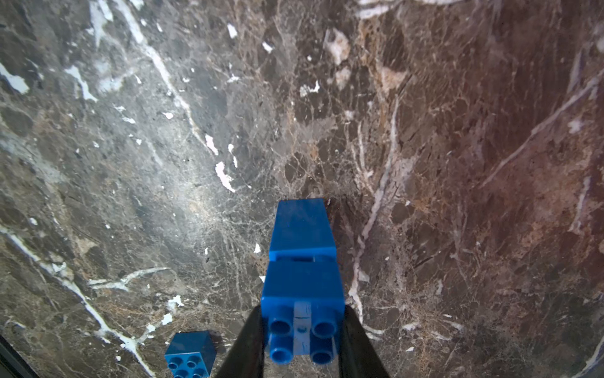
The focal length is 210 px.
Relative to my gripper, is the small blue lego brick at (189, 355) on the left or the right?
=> left
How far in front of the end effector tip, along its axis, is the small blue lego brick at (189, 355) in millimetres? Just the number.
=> 41
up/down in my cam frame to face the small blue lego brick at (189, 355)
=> down
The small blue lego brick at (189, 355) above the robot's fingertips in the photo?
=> no
